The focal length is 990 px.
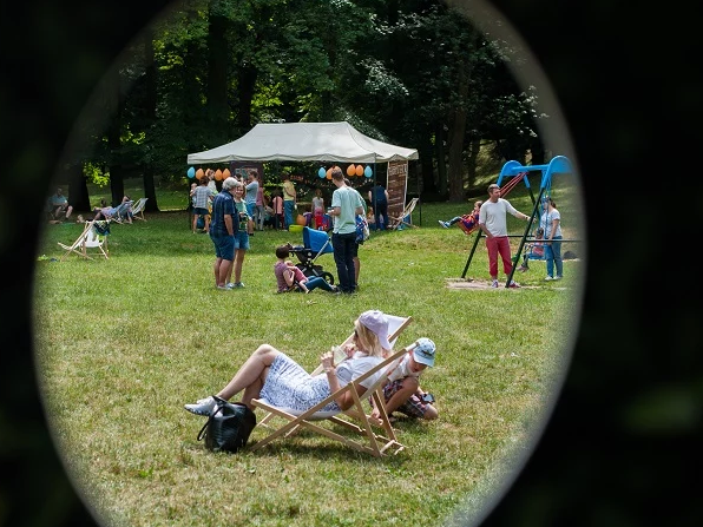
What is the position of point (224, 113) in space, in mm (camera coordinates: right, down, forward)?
(-4016, -4746, 31185)

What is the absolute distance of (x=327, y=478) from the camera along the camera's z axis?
6.61m

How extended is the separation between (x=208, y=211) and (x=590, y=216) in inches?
935

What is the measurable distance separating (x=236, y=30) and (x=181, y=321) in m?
20.2

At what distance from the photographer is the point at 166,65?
3221 centimetres

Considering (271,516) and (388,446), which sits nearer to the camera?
(271,516)

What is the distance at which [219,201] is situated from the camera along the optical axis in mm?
14926

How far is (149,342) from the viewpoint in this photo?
11467 mm

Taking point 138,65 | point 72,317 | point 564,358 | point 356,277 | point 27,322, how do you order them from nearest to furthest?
point 27,322
point 564,358
point 72,317
point 356,277
point 138,65

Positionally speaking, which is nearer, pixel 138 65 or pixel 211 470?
pixel 211 470

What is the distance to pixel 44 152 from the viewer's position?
1.32 m

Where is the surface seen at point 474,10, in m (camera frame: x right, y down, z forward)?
(0.22, -0.45, 1.77)

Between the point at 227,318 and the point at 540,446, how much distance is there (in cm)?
1158

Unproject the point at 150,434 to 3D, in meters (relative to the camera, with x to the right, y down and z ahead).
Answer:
(-1.56, 1.33, 7.59)

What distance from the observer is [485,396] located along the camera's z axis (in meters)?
9.01

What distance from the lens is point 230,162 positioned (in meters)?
25.9

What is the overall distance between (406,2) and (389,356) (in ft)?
96.8

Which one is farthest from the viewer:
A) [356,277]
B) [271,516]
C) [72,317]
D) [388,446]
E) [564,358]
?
[356,277]

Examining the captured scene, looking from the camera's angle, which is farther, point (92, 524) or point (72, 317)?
point (72, 317)

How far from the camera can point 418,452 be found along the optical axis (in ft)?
23.9

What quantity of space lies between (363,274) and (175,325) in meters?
6.07

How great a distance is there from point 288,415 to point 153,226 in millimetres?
20913

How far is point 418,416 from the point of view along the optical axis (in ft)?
26.6
